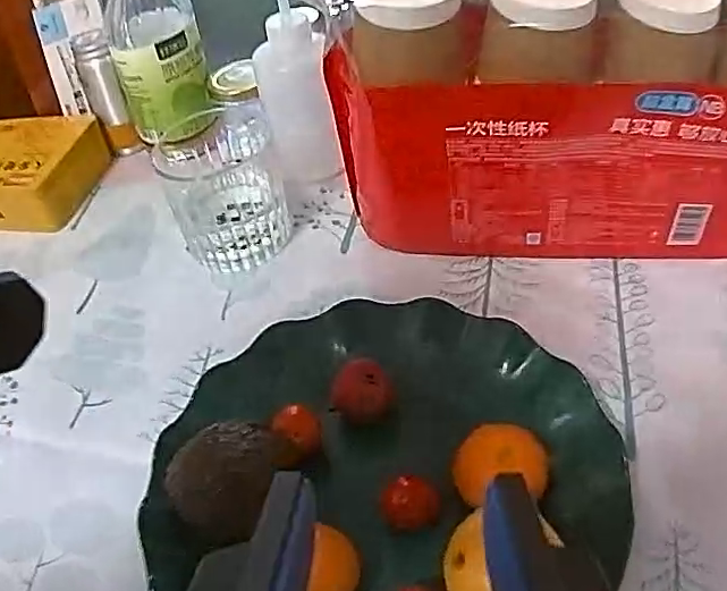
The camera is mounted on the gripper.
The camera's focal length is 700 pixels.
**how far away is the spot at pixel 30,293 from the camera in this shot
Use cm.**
11.8 cm.

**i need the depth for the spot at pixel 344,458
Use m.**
0.357 m.

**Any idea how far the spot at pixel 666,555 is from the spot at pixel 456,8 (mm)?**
289 mm.

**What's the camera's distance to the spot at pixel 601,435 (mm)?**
326 mm.

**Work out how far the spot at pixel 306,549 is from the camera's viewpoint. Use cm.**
10.8 cm.

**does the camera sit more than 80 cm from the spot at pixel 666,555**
No.

